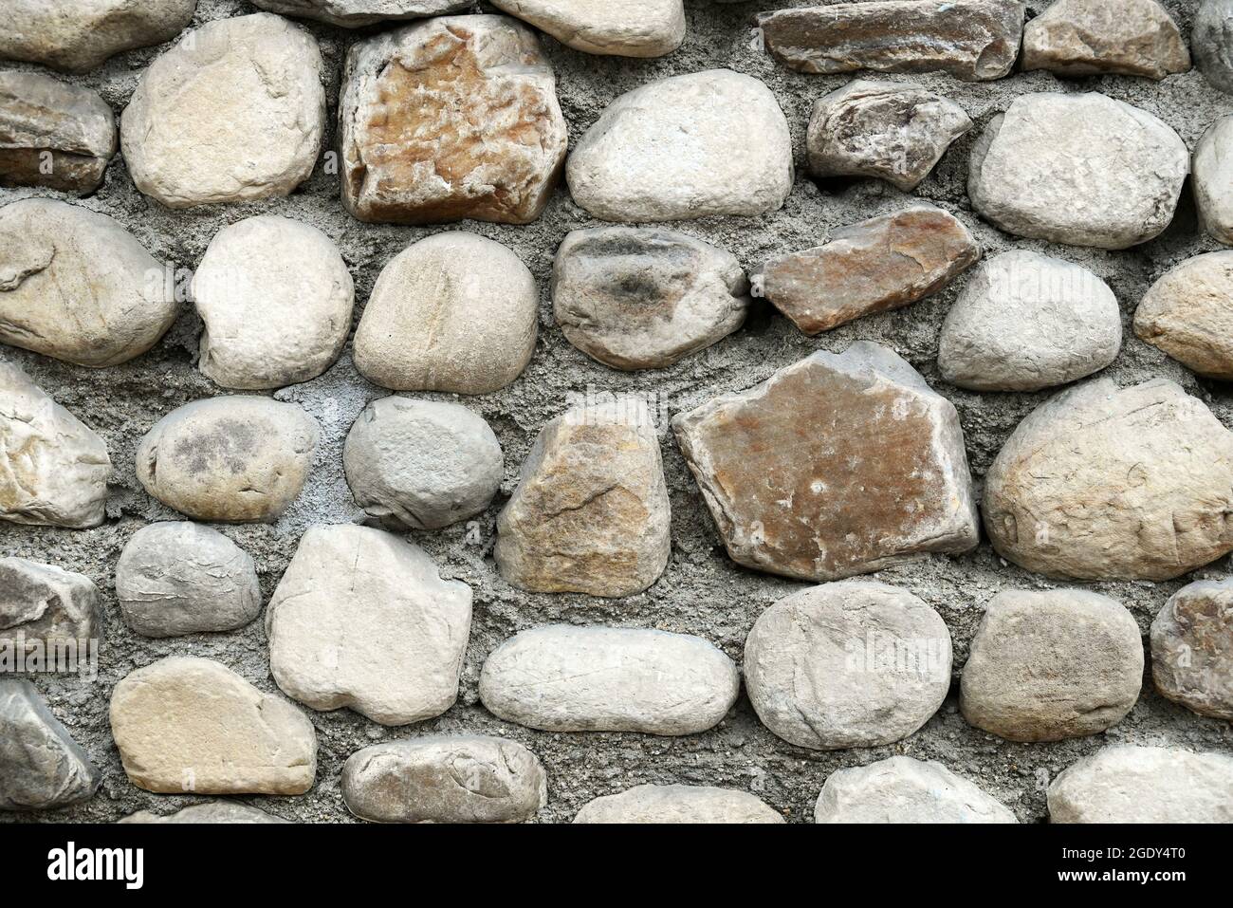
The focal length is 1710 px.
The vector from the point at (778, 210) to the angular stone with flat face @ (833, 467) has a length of 22 centimetres.
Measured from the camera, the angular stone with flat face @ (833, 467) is 138 centimetres away.
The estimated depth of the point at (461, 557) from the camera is 143 centimetres.
